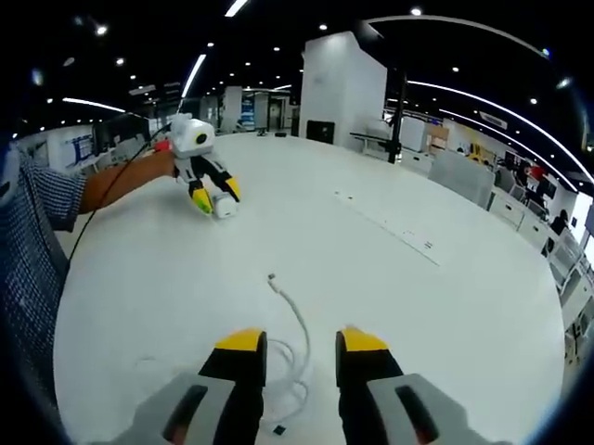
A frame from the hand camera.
distance from the strip at [384, 222] to the adapter at [224, 207] is roughly 293 mm
From the look of it, pixel [372, 171] is 676 mm from the camera.
Seen from the camera, of the strip at [384, 222] and pixel [429, 367] the further one is the strip at [384, 222].
From the lens, the adapter at [224, 207] is about 312 mm away.
Of the pair pixel [380, 259] and pixel [214, 91], the one farther out is pixel [214, 91].
The distance separating pixel [318, 359] and pixel [214, 91] is roughly 7180 mm.
Pixel [318, 359] has a depth from the camera of 144 mm.
The scene depth at pixel [341, 75] is 2053 mm.
